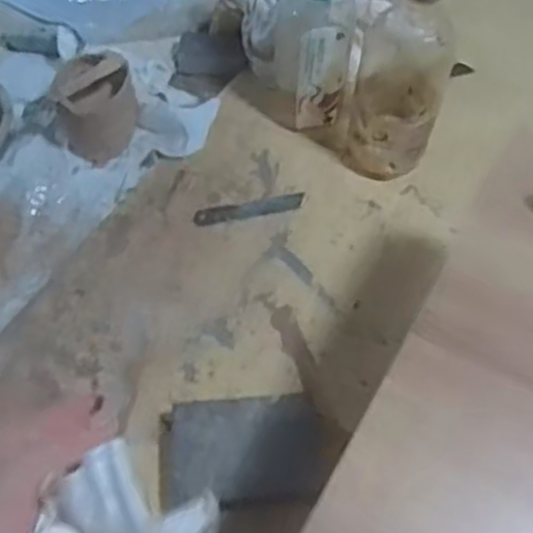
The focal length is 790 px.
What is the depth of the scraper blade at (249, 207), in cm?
67.1
